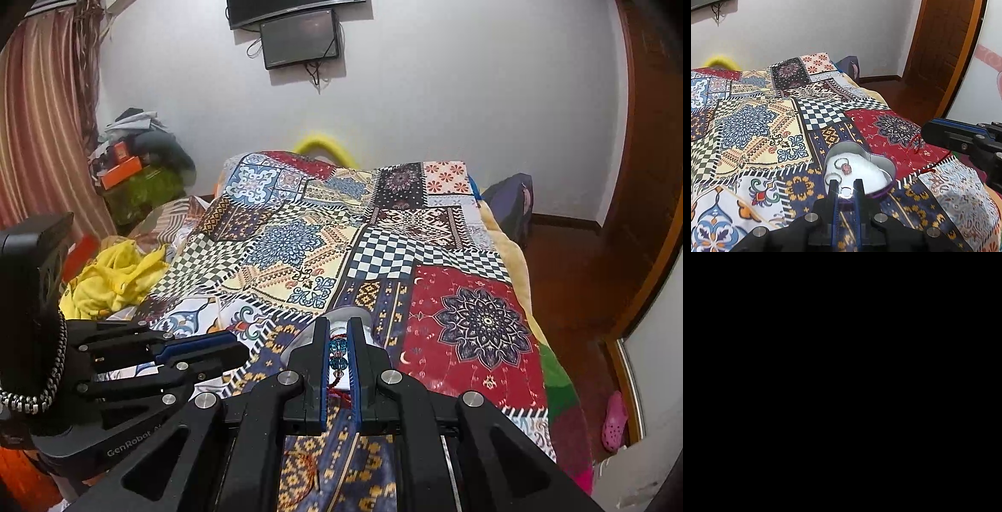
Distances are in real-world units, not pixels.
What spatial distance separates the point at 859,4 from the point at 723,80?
4.652ft

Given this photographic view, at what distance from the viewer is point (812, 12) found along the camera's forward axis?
1.16 metres

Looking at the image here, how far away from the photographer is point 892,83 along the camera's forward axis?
214.4 cm

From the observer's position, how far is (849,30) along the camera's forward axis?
1.45 m

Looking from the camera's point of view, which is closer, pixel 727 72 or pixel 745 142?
pixel 745 142

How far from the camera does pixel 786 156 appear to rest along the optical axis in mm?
259

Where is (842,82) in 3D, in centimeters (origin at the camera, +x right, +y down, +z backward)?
(-1.6, -16.9, -64.8)

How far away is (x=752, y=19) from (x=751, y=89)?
90.9 centimetres

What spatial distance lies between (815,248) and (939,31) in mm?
2034

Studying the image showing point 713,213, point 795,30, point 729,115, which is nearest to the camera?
point 713,213

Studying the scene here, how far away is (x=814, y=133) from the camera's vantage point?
31.3 cm

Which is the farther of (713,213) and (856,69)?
(856,69)

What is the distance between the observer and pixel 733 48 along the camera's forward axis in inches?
38.81

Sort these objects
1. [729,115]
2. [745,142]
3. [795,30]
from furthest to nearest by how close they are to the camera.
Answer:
[795,30], [729,115], [745,142]

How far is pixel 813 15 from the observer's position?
3.877ft

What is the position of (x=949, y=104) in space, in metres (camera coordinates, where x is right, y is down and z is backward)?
(0.745, -0.170, -1.071)

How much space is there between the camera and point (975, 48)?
784 mm

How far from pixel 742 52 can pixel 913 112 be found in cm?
168.4

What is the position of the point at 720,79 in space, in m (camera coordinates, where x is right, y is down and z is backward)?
(-0.423, -0.168, -0.442)

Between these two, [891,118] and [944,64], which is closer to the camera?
[891,118]

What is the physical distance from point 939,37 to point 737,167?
1.99m

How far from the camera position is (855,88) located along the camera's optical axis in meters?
0.61

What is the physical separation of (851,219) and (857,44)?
1.71m
